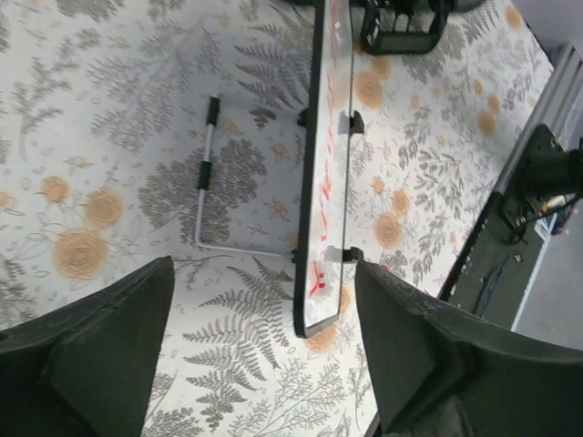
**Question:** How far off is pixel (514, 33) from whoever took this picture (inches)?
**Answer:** 26 inches

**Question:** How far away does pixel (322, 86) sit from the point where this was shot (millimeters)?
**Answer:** 220 millimeters

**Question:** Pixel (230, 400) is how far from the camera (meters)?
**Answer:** 0.35 meters

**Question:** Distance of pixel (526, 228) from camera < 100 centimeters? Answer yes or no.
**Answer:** yes

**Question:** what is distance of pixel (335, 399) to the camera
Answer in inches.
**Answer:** 16 inches

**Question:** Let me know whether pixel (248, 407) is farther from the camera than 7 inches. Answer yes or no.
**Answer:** yes

